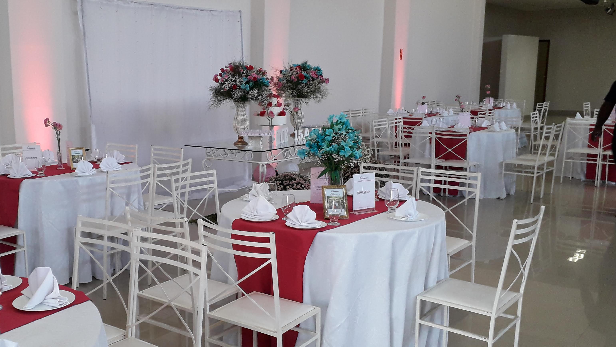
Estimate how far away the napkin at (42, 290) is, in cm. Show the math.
Opposite edges: (26, 303), (67, 303)
Real size ≈ 13.7 cm
Size in pixels = 67 - 26 = 41 px
Focal length ≈ 640 px
Depth = focal length × real size / size in pixels = 640 × 13.7 / 41 = 213.9 cm
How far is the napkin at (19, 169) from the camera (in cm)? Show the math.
Opposite edges: (8, 175), (34, 175)
Real size ≈ 18.8 cm
Size in pixels = 34 - 8 = 26 px
Depth = focal length × real size / size in pixels = 640 × 18.8 / 26 = 462.8 cm
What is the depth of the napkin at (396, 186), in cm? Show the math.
Opposite edges: (378, 190), (409, 192)
Real size ≈ 18.3 cm
Size in pixels = √((409 - 378)² + (192 - 190)²) = 31 px
Depth = focal length × real size / size in pixels = 640 × 18.3 / 31 = 377.8 cm
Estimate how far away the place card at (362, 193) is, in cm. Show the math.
Opposite edges: (364, 173), (363, 212)
Real size ≈ 22.1 cm
Size in pixels = √((364 - 363)² + (212 - 173)²) = 39 px
Depth = focal length × real size / size in pixels = 640 × 22.1 / 39 = 362.7 cm
